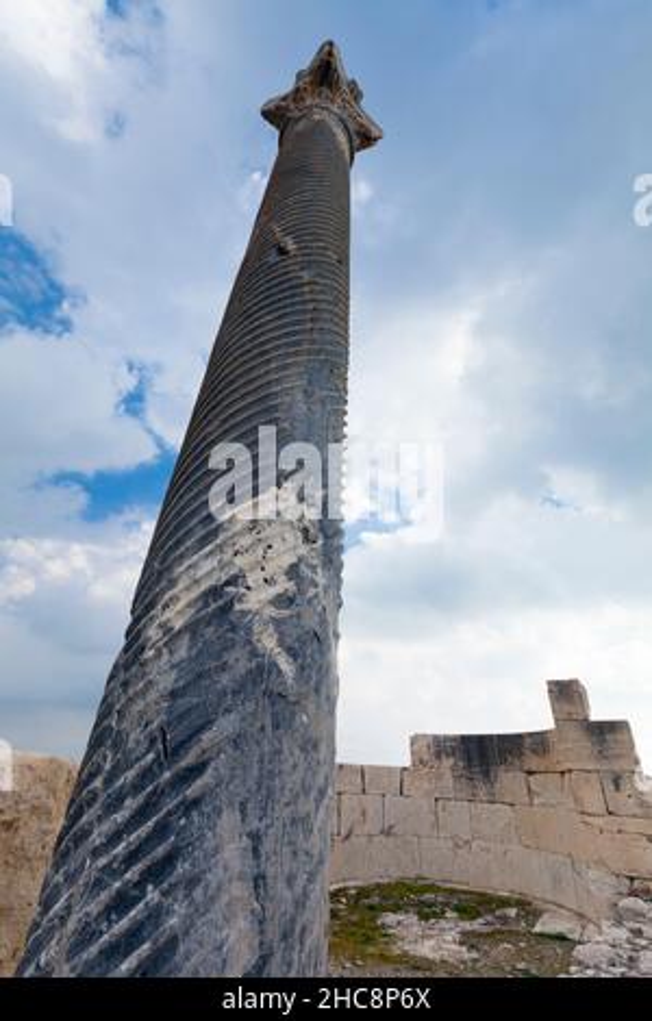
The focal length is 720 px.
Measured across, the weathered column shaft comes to 0.90 meters.
